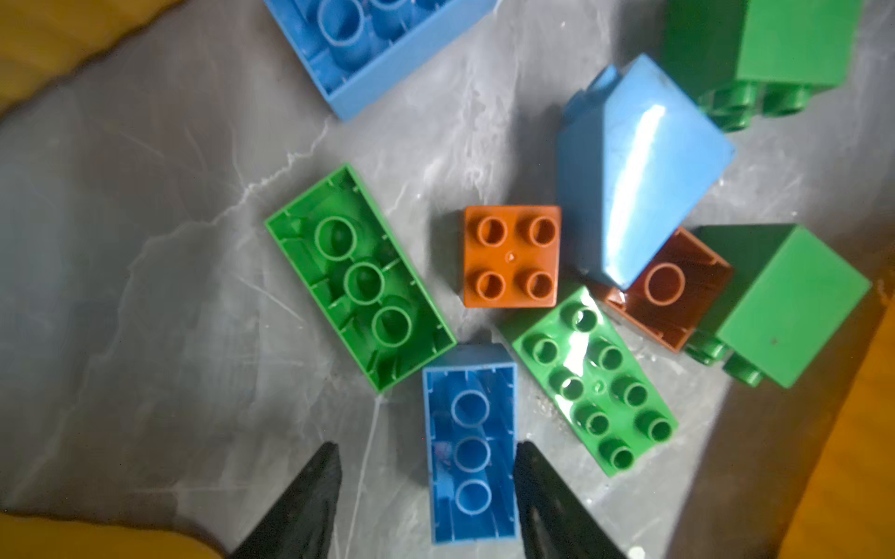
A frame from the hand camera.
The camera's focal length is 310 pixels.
Q: fingertip offset to the green brick located at (331,231) in gripper frame?
Options: right: 1.2 in, then up: 2.2 in, then forward: 1.5 in | left: 1.2 in, then up: 2.2 in, then forward: 1.5 in | left: 1.2 in, then down: 2.2 in, then forward: 1.5 in | right: 1.2 in, then down: 2.2 in, then forward: 1.5 in
left: 1.2 in, then up: 2.2 in, then forward: 1.5 in
